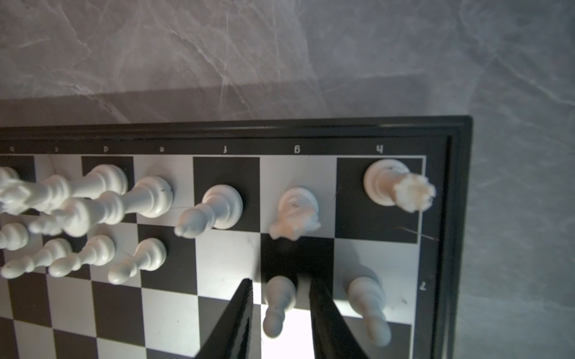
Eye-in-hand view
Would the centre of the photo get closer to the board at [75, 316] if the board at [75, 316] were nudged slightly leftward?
No

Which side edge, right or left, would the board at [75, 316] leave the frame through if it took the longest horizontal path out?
Right

